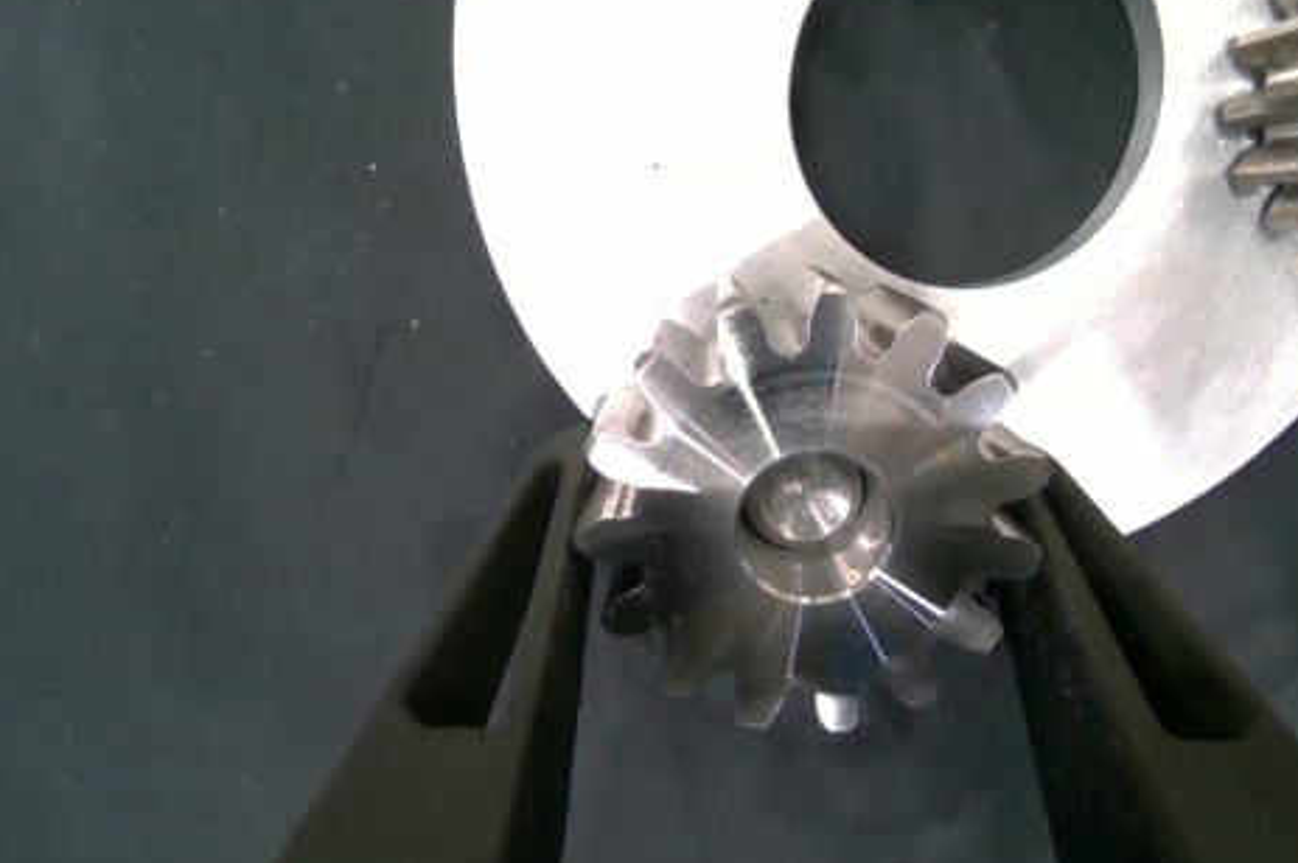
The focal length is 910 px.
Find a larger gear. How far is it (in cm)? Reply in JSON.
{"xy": [803, 533], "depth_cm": 10.0}
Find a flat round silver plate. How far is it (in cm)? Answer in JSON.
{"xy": [629, 191], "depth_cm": 12.4}
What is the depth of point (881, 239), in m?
0.13
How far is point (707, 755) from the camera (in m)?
0.16
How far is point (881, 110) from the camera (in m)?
0.13
